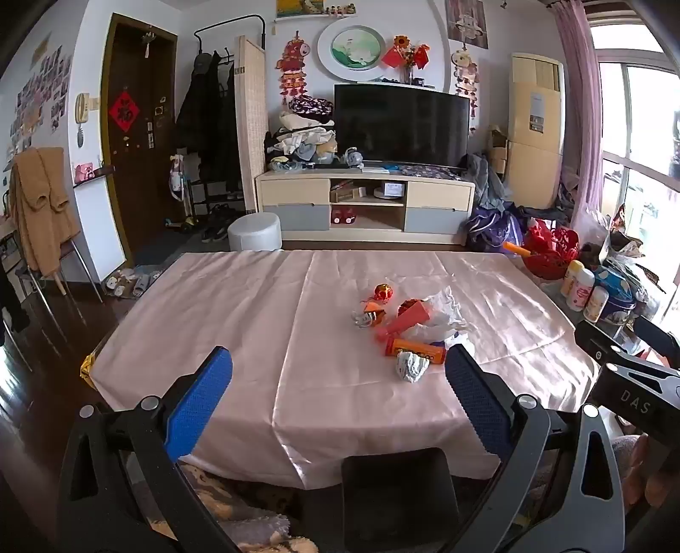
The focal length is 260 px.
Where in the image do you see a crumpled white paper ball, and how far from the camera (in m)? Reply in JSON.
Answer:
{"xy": [411, 367], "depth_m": 0.356}

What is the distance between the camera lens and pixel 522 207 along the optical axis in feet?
5.127

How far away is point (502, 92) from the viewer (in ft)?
5.226

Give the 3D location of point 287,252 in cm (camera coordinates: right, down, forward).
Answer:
(-15.6, -6.2, 74.4)

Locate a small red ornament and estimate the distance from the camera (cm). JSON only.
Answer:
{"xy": [383, 292], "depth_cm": 53.2}

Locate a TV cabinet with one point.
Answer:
(366, 204)

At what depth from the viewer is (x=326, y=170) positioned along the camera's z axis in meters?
1.713

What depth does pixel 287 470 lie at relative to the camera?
0.357 meters

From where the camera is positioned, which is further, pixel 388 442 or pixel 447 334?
pixel 447 334

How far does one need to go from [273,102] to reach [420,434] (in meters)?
2.312

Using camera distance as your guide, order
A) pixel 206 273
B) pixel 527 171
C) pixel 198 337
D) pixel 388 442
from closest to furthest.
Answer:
pixel 388 442, pixel 198 337, pixel 206 273, pixel 527 171

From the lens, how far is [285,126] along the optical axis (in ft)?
5.619

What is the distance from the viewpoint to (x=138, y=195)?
1745mm

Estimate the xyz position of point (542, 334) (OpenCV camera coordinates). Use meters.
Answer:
(0.420, 0.128, 0.415)

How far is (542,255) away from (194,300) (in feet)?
2.972

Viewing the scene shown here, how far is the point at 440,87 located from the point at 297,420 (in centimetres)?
239.7

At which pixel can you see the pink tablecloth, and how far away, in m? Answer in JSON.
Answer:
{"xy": [238, 315], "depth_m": 0.495}

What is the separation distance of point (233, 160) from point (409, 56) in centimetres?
166.5

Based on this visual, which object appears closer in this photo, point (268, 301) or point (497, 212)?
point (268, 301)

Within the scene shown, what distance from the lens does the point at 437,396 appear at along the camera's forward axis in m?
0.333

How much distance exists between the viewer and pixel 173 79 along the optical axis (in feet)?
5.047
